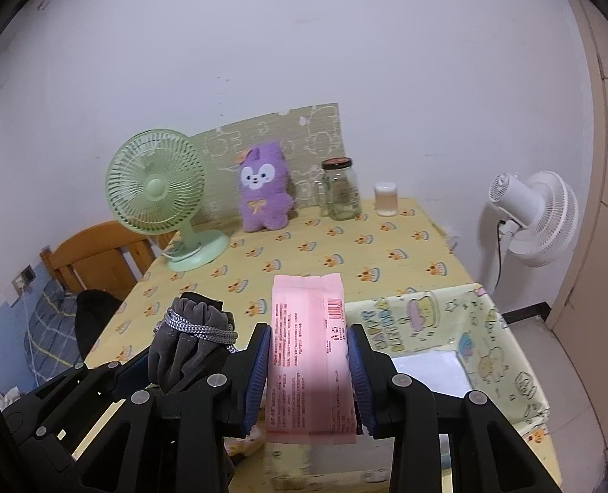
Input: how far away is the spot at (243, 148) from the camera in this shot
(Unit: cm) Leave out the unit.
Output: 65
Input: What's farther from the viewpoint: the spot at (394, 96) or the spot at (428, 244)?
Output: spot at (394, 96)
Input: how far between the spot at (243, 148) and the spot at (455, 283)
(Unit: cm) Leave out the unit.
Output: 59
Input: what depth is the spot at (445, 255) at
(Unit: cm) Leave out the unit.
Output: 42
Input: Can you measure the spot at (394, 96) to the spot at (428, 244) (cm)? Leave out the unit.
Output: 40
